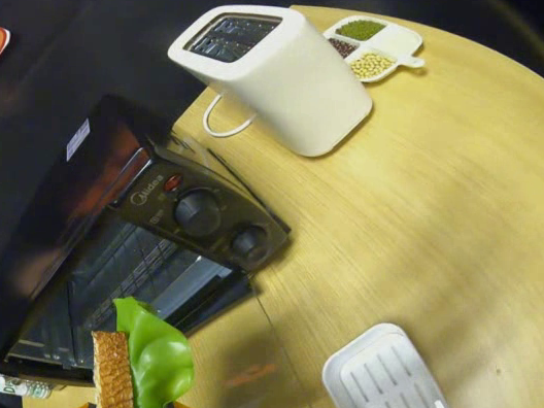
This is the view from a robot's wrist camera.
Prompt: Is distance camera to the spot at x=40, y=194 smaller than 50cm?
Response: yep

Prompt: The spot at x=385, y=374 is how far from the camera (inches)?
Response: 9.3in

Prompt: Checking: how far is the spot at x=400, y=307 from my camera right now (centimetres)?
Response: 26.9cm

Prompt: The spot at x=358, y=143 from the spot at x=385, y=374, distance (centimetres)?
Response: 26.9cm

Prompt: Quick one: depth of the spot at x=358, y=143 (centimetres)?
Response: 38.3cm

